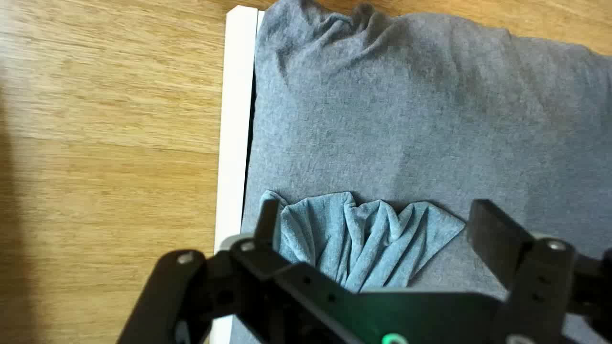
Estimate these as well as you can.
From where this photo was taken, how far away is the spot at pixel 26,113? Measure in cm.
98.2 centimeters.
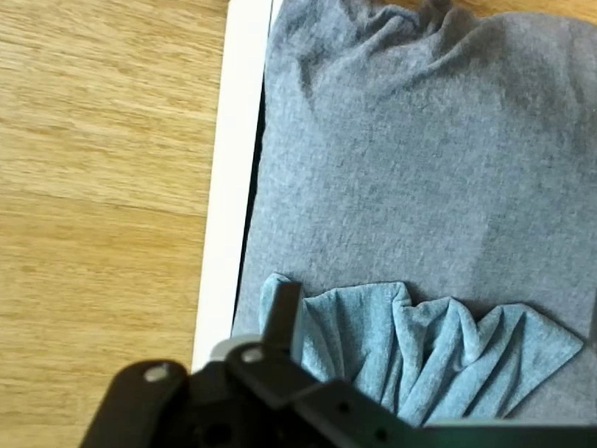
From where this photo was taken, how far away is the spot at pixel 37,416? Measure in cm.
128.4 centimeters.
